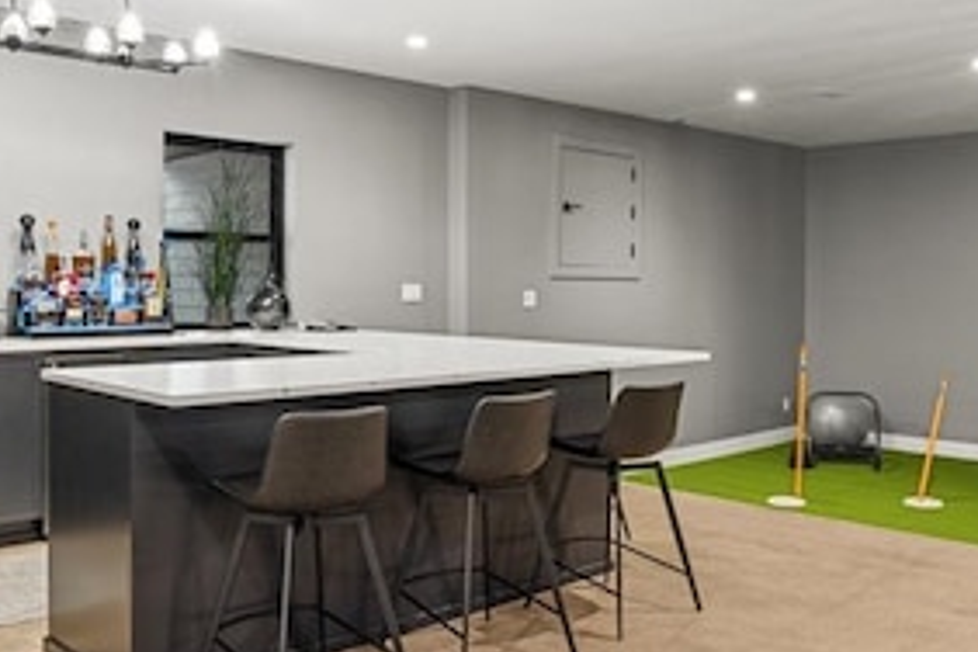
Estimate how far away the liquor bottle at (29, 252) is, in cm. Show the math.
Opposite edges: (28, 212), (28, 290)
Real span ~ 38.6 cm
Span in the image = 290 - 212 = 78 px
Focal length ~ 1080 px
Distance = focal length * real span / span in the image = 1080 * 38.6 / 78 = 534.5 cm
